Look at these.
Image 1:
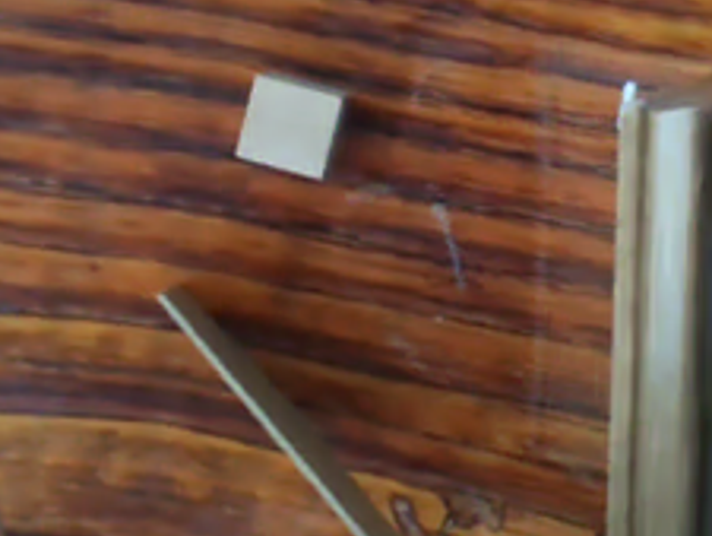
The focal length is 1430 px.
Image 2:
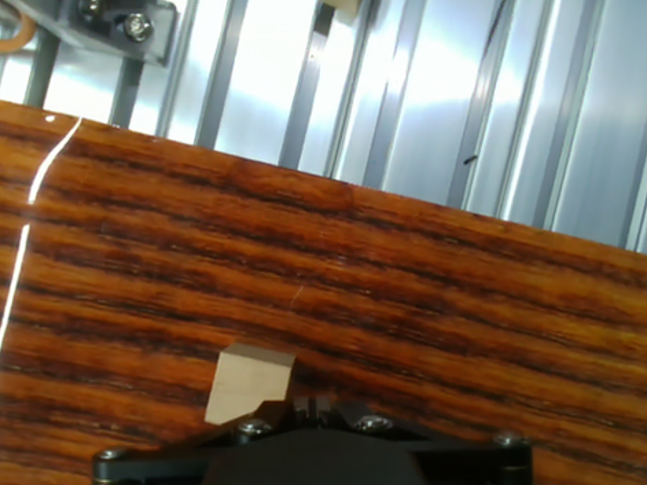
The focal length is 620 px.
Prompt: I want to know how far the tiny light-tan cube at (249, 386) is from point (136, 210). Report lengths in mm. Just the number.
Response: 104

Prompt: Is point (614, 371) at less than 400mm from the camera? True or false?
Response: true

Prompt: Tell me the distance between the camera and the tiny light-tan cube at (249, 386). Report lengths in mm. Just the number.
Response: 234

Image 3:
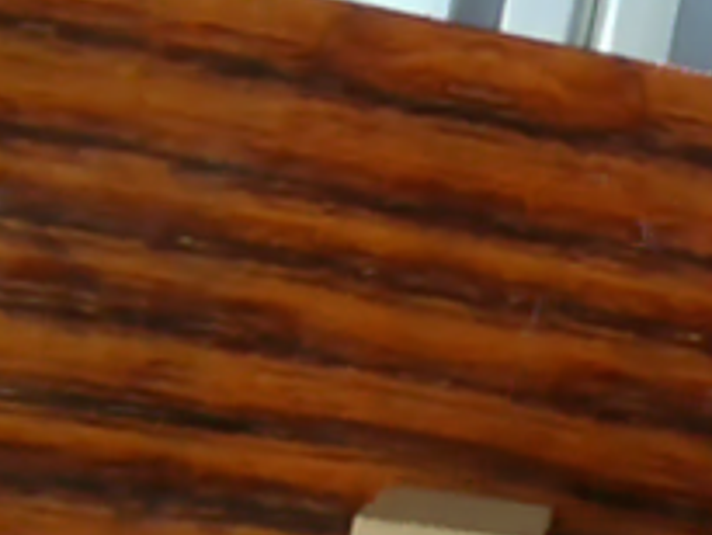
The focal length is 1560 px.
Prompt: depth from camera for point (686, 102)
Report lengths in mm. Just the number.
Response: 273

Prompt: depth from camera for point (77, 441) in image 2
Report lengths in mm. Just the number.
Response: 286

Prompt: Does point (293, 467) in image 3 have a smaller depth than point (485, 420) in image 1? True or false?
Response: true

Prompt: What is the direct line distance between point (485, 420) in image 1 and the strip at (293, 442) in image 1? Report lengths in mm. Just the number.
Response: 74

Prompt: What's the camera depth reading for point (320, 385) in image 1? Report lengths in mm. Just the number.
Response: 536

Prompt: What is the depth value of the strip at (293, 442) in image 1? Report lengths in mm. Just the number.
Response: 508

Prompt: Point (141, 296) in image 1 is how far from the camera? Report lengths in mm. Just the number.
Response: 536

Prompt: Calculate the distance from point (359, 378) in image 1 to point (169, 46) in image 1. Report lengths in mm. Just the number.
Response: 138

